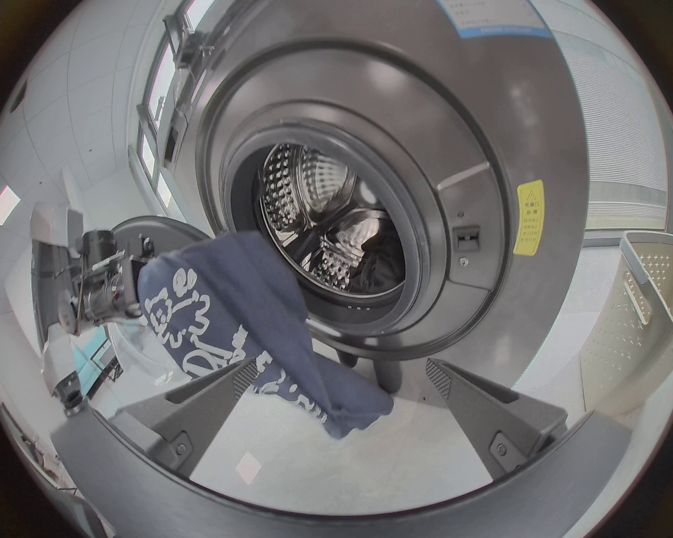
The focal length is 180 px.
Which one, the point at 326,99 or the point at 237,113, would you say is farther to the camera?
the point at 237,113

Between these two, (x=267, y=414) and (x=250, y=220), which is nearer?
(x=250, y=220)

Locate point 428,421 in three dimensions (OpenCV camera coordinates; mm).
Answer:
(223, 379, 332)

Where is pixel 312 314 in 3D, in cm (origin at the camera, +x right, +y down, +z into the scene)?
(-5.0, 9.2, 34.6)

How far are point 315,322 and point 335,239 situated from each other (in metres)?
0.320

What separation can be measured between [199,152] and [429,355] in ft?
1.510

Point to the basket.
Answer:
[641,315]

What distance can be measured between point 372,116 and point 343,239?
47.5 centimetres

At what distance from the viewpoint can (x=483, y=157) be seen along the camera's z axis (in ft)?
0.274

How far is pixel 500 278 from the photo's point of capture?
0.121m

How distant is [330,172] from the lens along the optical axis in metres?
0.455

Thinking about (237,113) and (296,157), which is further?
(296,157)

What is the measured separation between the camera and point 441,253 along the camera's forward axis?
145mm

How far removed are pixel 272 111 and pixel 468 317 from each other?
28.6 centimetres

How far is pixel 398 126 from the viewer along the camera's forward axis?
103 millimetres

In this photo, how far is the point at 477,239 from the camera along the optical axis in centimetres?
11.9

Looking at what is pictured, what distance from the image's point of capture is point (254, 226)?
32.0 centimetres

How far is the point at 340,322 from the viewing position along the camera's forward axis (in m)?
0.316
